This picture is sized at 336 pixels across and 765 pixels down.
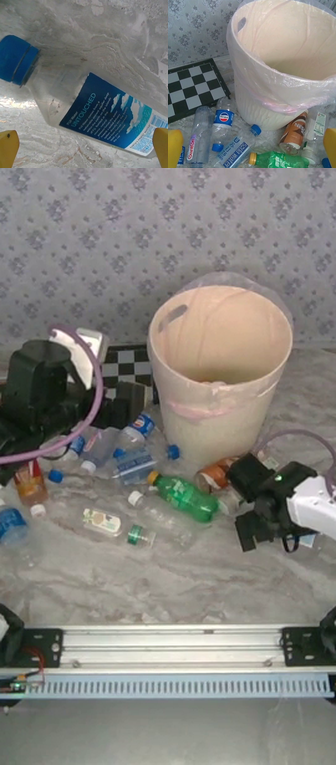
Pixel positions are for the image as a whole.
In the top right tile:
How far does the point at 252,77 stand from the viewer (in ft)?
0.794

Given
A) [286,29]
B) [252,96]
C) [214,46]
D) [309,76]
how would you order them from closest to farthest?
1. [252,96]
2. [286,29]
3. [309,76]
4. [214,46]

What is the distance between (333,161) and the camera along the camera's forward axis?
0.275 ft

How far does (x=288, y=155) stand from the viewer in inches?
14.76

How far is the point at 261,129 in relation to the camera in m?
0.451

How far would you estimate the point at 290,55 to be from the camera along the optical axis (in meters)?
0.472

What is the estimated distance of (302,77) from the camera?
18.66 inches

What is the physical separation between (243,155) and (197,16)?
452mm

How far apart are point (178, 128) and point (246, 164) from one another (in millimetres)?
223

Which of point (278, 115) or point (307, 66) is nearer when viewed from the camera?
point (278, 115)

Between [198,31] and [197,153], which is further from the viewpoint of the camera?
[198,31]

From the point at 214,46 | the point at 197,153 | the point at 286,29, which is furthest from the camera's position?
the point at 214,46

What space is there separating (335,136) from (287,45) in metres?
0.405

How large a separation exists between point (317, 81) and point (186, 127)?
1.304 feet

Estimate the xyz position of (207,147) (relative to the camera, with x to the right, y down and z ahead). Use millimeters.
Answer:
(-119, 169, 371)

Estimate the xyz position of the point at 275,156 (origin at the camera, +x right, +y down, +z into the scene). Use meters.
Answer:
(0.061, 0.189, 0.362)

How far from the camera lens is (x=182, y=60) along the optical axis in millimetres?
573

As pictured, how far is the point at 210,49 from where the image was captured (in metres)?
0.596

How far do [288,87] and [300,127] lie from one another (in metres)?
0.260

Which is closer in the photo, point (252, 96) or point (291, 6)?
point (252, 96)

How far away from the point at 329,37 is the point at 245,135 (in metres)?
0.340

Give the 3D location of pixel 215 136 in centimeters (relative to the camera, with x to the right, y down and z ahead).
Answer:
(-10.2, 14.7, 39.4)

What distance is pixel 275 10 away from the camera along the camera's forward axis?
37.0 centimetres
